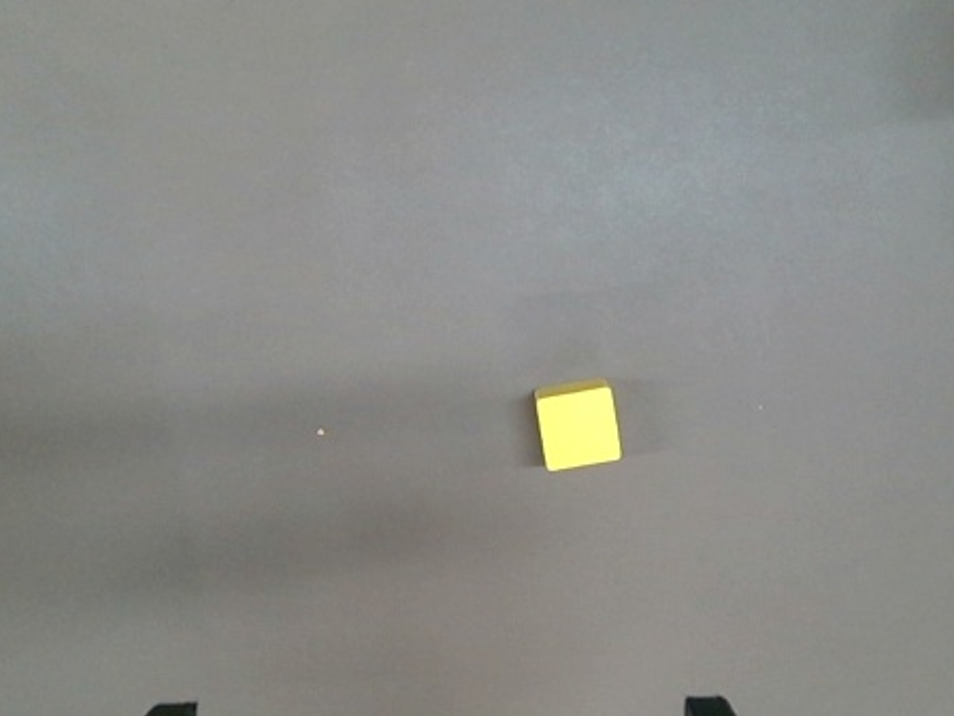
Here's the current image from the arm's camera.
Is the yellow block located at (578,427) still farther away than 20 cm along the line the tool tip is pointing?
Yep.
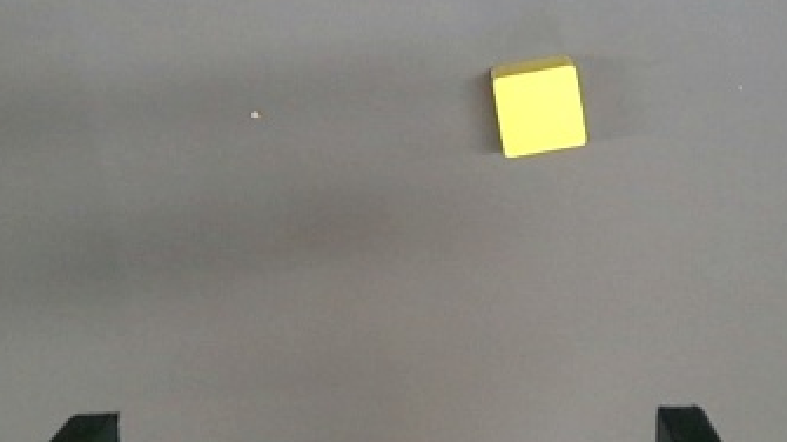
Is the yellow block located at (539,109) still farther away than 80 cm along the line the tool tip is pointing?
Nope.
